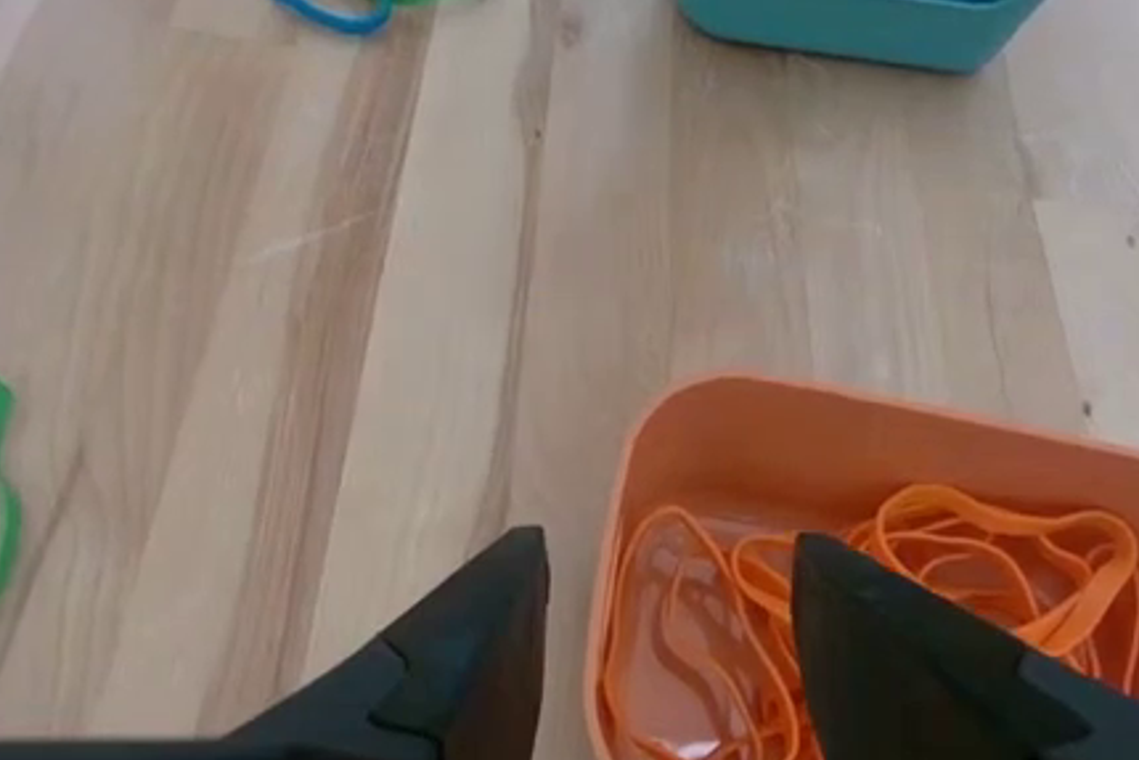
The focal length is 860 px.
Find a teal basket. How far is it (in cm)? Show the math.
Position in the image: (761, 6)
Endpoints: (682, 5), (1037, 5)
Span in the image = 1037 - 682 = 355 px
Real span ~ 13.3 cm
Distance = focal length * real span / span in the image = 860 * 13.3 / 355 = 32.2 cm
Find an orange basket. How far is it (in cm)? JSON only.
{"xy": [772, 454], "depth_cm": 22.0}
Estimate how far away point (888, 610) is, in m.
0.082
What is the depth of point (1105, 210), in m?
0.328
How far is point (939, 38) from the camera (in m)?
0.331
